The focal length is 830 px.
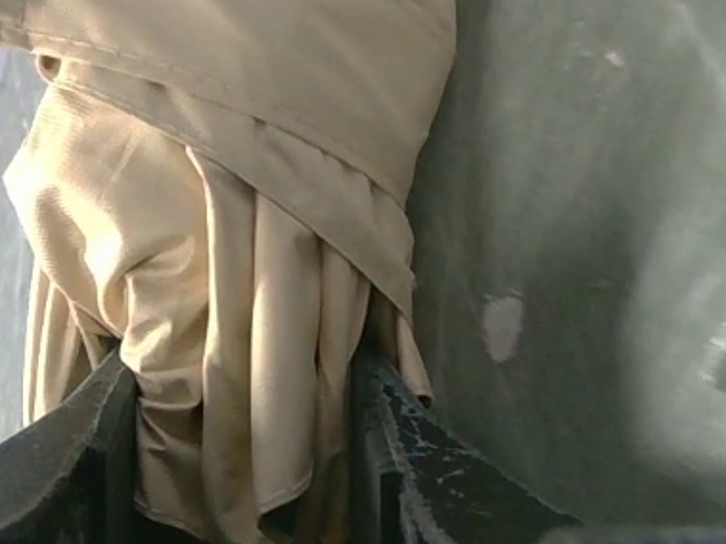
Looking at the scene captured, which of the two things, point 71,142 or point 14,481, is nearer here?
point 14,481

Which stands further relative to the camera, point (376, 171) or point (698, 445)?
point (376, 171)

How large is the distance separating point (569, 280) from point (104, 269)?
6.4 centimetres

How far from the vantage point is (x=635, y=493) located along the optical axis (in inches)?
3.95

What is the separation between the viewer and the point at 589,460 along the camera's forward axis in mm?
107

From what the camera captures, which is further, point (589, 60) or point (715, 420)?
point (589, 60)

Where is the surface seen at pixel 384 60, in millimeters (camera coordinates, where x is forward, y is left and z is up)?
(128, -3, 33)

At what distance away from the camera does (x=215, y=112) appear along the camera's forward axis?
0.372 ft

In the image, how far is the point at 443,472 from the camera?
8.8 cm

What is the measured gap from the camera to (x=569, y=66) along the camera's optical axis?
0.119 meters

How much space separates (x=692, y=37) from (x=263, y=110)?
5.6cm

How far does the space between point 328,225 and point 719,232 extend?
0.163ft

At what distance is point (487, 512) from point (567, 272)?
0.150 ft

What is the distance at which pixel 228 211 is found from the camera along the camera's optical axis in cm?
11.1

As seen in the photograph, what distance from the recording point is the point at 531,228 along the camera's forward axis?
4.75 inches

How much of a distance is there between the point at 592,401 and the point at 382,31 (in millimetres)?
63

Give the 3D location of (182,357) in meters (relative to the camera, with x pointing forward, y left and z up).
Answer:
(0.111, 0.025, -0.012)

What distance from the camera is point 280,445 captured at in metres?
0.109

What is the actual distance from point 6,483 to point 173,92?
0.058 meters

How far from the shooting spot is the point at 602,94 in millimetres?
112

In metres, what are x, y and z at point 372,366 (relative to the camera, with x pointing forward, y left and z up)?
(0.124, -0.001, -0.014)
